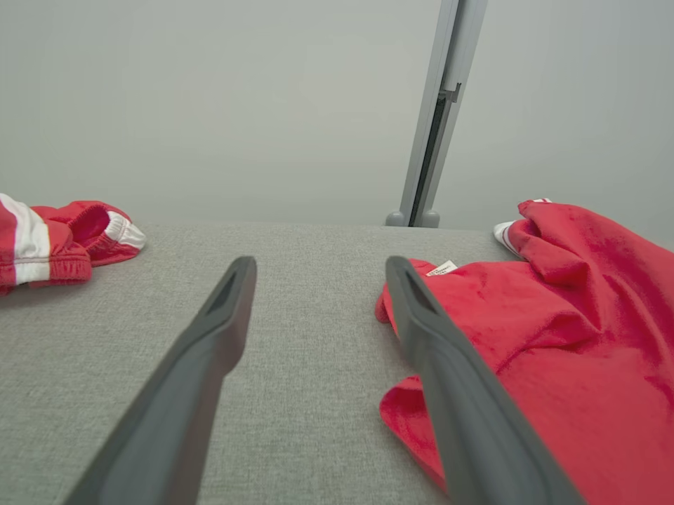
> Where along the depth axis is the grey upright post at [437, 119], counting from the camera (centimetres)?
The grey upright post at [437, 119] appears at a camera distance of 68.7 centimetres.
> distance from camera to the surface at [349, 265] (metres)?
The camera is separated from the surface at [349, 265] by 0.319 metres.
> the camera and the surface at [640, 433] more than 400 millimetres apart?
no
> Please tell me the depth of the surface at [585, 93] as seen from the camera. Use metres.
The surface at [585, 93] is at a depth of 0.663 metres.
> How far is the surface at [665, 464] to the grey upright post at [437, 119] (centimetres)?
The real-world distance between the surface at [665, 464] and the grey upright post at [437, 119] is approximately 65.0 centimetres.
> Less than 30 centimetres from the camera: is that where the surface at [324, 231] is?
no
